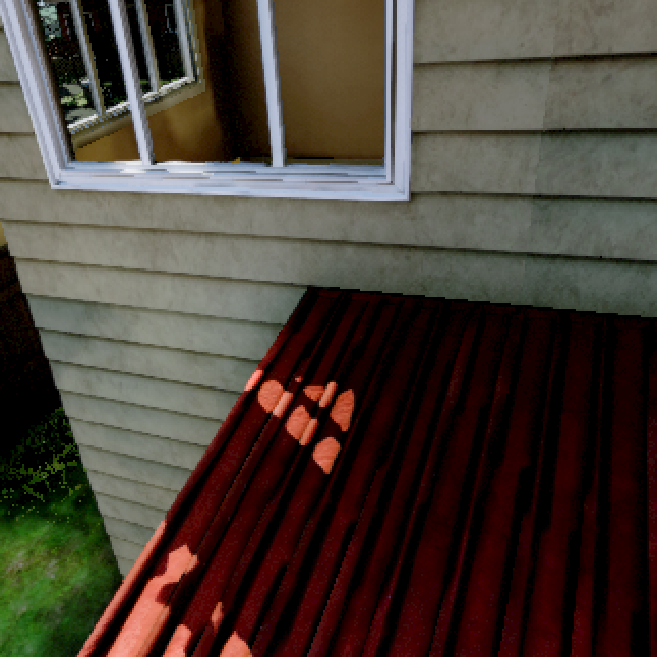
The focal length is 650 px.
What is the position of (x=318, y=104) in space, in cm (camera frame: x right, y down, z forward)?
(-13, -196, 604)

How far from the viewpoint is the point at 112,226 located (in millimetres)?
3596

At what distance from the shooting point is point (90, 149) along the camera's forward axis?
4436 mm

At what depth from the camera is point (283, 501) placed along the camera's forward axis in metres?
2.27

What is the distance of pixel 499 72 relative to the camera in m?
2.63

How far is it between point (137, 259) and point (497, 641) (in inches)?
107

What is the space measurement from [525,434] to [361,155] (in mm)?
4183

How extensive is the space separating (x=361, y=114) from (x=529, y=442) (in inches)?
166

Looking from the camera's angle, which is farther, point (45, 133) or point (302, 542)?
point (45, 133)

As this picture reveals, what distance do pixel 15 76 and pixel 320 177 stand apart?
170 centimetres

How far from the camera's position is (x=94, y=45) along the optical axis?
32998 mm

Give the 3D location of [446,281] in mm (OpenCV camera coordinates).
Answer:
(521, -198, 3098)

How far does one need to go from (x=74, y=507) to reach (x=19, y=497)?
2.51 ft

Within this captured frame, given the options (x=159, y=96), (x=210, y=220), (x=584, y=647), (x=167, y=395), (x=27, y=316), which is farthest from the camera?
(x=27, y=316)

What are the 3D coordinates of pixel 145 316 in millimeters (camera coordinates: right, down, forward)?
(-1115, -62, 3839)

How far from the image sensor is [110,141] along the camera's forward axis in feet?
15.2

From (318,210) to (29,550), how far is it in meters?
5.44

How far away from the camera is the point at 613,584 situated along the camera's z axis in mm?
1947

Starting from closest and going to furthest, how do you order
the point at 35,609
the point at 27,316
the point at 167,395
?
1. the point at 167,395
2. the point at 35,609
3. the point at 27,316

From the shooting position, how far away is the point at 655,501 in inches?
84.8

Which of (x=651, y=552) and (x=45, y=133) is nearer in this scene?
(x=651, y=552)

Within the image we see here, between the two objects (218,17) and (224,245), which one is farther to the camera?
(218,17)

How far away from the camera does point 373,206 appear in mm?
3046
